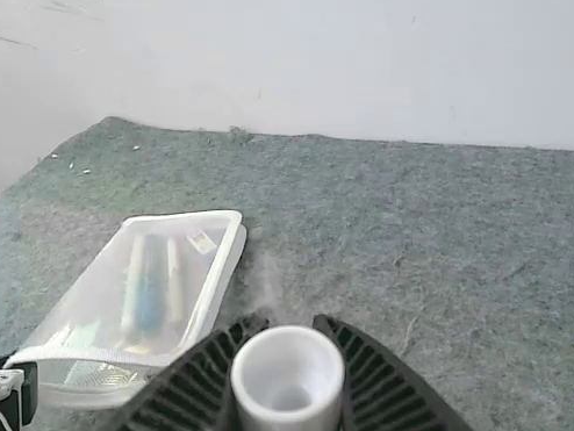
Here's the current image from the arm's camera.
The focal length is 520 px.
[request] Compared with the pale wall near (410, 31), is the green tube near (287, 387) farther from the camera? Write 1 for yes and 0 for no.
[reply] 0
